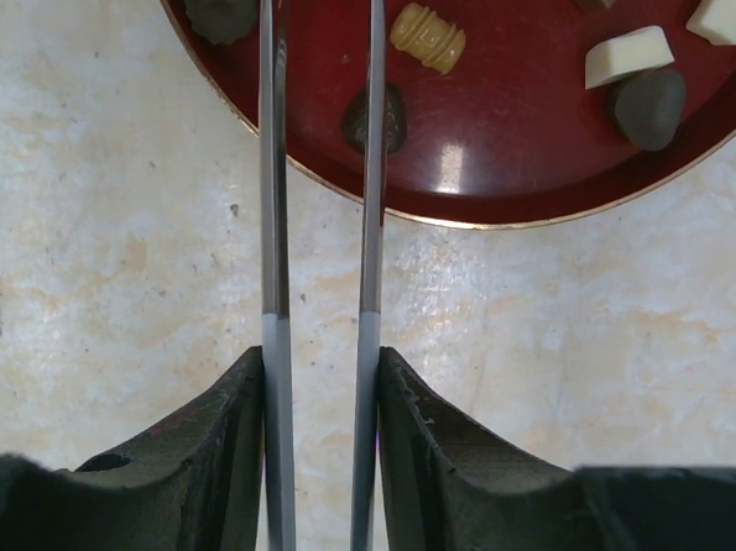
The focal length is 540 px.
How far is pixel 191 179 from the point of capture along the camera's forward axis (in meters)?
0.26

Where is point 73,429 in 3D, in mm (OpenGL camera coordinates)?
(-165, -86, -288)

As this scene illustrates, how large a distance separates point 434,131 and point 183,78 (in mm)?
120

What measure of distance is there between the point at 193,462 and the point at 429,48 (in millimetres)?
209

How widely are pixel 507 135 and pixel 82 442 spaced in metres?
0.28

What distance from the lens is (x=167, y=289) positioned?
0.27 m

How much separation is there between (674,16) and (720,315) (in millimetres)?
154

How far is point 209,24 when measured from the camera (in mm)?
219

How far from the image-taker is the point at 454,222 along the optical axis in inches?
9.56

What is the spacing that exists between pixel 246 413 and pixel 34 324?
23.6 cm

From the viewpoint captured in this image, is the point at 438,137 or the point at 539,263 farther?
the point at 539,263

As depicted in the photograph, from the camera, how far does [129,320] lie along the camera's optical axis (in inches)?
10.77

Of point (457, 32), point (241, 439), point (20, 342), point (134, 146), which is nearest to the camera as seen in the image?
point (241, 439)

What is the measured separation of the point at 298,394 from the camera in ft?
0.95

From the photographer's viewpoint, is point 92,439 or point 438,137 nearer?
point 438,137

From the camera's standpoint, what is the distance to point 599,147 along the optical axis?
262 mm

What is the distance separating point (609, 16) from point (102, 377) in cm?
30.8

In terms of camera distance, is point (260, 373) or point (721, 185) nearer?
point (260, 373)

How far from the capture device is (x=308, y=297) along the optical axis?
10.87 inches

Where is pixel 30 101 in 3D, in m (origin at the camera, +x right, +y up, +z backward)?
(-0.159, 0.082, -0.242)

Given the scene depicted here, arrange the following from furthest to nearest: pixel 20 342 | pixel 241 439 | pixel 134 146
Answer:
pixel 20 342
pixel 134 146
pixel 241 439

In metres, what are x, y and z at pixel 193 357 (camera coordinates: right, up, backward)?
(-0.094, -0.044, -0.281)

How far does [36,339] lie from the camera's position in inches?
10.74
